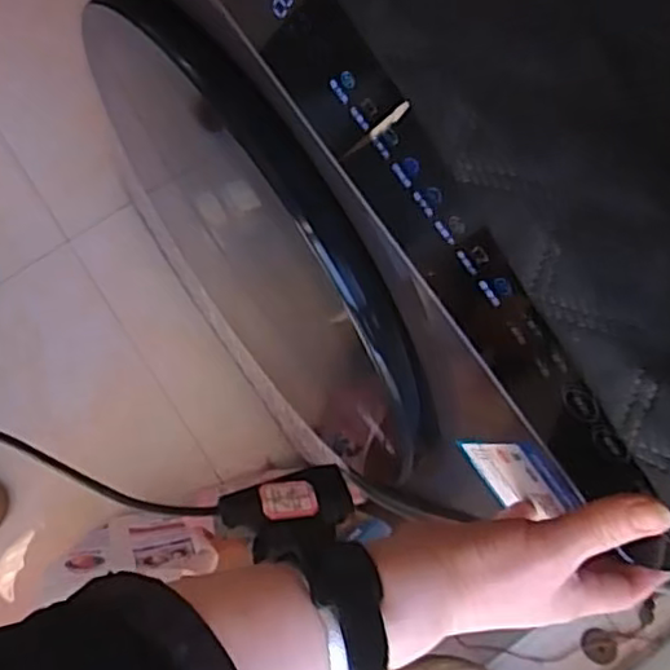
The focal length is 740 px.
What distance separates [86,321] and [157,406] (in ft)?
0.575

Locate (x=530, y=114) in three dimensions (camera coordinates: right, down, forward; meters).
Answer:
(0.081, -0.096, 0.335)

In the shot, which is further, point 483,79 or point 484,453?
point 484,453

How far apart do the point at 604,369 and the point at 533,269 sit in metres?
0.048

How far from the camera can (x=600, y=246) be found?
333 mm

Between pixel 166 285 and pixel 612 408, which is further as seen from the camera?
pixel 166 285

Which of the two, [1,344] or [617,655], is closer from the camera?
[617,655]

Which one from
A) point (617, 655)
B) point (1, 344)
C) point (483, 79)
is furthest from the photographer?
point (1, 344)

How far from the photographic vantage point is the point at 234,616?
329 mm

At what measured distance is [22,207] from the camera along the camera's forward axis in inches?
43.92

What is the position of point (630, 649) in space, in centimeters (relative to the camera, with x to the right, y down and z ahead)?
(20.6, 22.6, 62.7)

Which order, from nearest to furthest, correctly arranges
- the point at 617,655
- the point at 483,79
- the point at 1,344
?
the point at 483,79 → the point at 617,655 → the point at 1,344

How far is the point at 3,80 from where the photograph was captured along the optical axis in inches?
44.95

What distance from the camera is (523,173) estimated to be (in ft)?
1.084

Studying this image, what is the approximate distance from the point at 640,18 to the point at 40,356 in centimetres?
95.5

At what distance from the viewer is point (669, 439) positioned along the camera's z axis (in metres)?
0.331

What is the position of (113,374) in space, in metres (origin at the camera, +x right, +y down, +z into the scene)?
(-0.344, 0.060, 1.112)

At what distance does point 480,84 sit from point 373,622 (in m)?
0.243

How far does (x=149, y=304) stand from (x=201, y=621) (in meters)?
0.859

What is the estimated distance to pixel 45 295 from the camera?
110.6cm

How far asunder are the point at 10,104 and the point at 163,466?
645mm

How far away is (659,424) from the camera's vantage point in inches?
13.04

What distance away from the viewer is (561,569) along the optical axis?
0.381 metres
